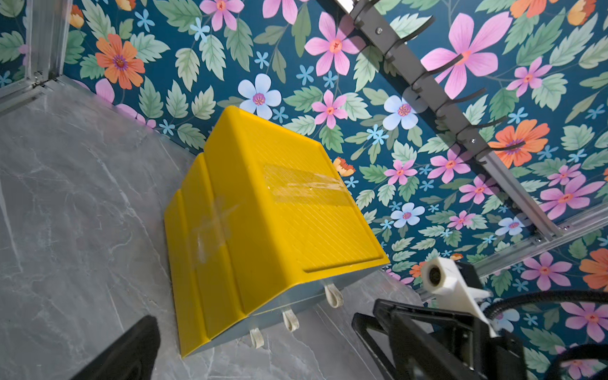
(1) What distance separates point x=147, y=101 from the camera? In mm, please. Roughly is fine.
Solution: 459
(2) Distance, point x=190, y=148 to point x=147, y=101? In mm, please. Roughly is fine.
Solution: 122
(3) Need the farther of point x=325, y=335 and point x=205, y=352 from the camera.
Solution: point x=325, y=335
(4) How far into the scene is point x=305, y=154, counting from the camera? In mm, please. Roughly is fine.
Solution: 329
